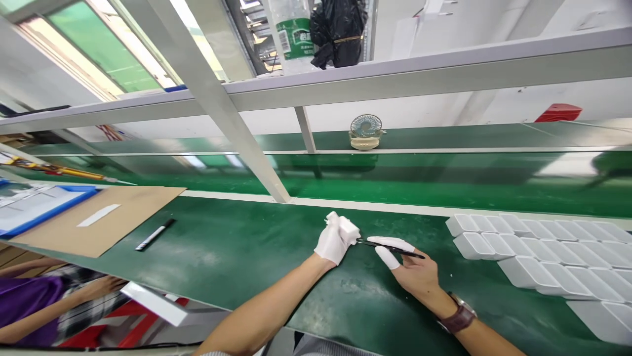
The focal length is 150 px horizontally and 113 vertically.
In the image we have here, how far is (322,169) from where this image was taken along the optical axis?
3.299 ft

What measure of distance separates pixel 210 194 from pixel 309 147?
565mm

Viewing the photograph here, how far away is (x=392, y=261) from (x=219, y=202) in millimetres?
637

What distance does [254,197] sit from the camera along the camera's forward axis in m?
0.613

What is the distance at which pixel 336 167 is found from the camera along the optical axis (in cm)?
101.4

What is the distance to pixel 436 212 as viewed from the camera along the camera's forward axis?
485mm

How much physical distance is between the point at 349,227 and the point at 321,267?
12.2 cm

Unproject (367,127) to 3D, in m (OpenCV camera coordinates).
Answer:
(0.243, -0.345, 0.776)

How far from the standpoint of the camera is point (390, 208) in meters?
0.541

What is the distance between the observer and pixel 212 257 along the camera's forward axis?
452 mm

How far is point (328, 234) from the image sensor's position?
356 mm

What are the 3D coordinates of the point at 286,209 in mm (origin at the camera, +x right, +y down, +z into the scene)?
(-117, 146, 564)

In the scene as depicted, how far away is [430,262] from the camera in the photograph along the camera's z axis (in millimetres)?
255

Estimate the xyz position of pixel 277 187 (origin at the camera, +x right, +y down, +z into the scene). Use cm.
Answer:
(-13.6, 3.5, 50.3)

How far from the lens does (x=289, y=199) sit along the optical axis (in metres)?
0.588

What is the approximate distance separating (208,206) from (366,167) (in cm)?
86.7

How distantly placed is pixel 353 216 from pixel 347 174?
1.823ft

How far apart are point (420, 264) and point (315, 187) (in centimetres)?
46.0
